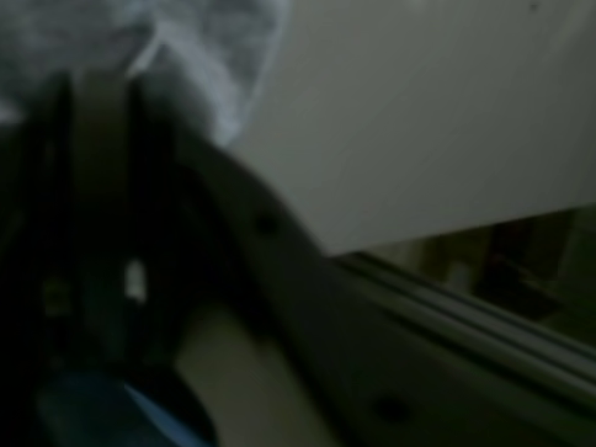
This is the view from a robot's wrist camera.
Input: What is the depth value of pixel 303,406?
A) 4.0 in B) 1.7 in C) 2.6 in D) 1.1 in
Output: C) 2.6 in
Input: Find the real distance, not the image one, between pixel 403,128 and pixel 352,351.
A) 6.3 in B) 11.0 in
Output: B) 11.0 in
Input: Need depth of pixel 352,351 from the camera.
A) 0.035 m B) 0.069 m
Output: B) 0.069 m
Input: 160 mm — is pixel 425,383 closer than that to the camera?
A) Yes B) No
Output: A) Yes
